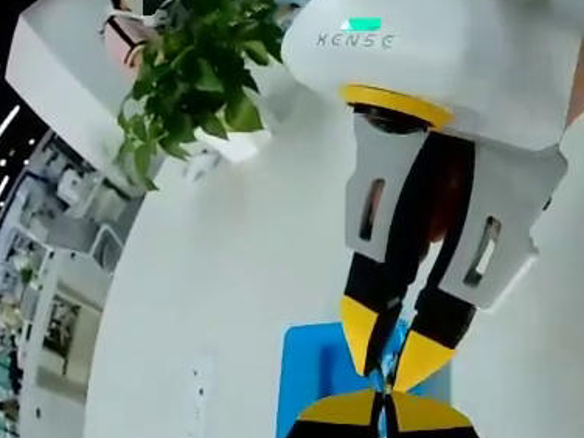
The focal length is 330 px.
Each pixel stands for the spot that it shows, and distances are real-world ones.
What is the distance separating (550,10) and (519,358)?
0.267 m

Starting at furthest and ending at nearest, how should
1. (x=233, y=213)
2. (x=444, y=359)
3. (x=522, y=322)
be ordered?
(x=233, y=213), (x=522, y=322), (x=444, y=359)

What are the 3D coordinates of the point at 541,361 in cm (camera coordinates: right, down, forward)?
(19.6, 12.0, 19.2)

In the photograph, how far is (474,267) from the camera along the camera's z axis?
0.371ft

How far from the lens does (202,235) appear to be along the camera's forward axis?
63.8 cm

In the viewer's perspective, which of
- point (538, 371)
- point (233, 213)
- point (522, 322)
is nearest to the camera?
point (538, 371)

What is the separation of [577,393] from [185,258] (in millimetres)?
651

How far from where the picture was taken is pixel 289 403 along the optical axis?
0.916 ft

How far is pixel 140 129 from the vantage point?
0.538 metres

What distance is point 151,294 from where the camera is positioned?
0.675 m

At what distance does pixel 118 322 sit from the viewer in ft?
2.424

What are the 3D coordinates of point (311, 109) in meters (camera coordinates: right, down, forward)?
(0.031, -0.217, 0.632)

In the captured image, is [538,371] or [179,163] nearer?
[538,371]

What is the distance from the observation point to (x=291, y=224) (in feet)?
1.574

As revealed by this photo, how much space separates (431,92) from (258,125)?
0.517 m

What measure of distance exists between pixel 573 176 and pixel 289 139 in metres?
0.485

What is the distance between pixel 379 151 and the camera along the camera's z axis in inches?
5.27

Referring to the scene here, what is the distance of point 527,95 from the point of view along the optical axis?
52 millimetres

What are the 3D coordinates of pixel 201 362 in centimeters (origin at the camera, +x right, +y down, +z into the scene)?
(-15.1, 21.3, 46.1)

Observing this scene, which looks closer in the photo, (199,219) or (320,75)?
(320,75)

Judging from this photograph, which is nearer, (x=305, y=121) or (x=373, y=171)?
(x=373, y=171)

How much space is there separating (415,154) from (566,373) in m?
0.228

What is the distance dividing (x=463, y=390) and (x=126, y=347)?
0.701m
